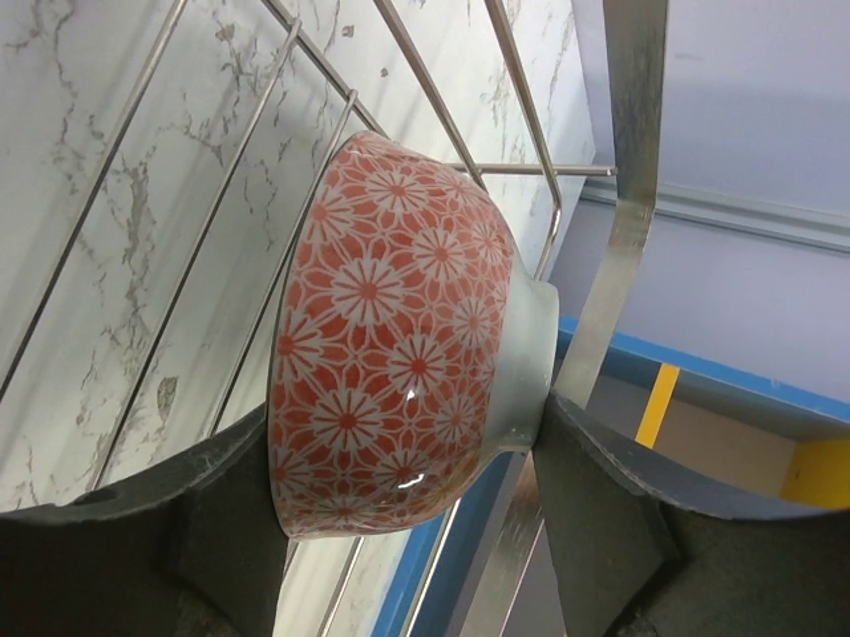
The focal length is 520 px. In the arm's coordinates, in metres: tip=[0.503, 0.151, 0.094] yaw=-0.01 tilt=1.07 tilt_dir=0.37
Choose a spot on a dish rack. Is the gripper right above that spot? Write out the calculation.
Dish rack: pixel (296, 39)
Where the gripper would land: (227, 323)
Error right in the picture ≈ 0.038 m
Error up in the picture ≈ 0.087 m
Picture right, in the arm's axes = (cos(yaw), sin(yaw)) = (cos(-0.01), sin(-0.01)) = (1.000, -0.010)
Picture up, in the arm's axes = (-sin(yaw), cos(yaw)) = (0.010, 1.000)
Move = error right × picture right + error up × picture up = 0.038 × (1.000, -0.010) + 0.087 × (0.010, 1.000) = (0.039, 0.087) m
Goal = tip + move = (0.503, 0.151) + (0.039, 0.087) = (0.542, 0.238) m
Length of the move = √(0.039² + 0.087²) = 0.095 m
Lined up (within 0.02 m)? 0.095 ≥ 0.02, so no
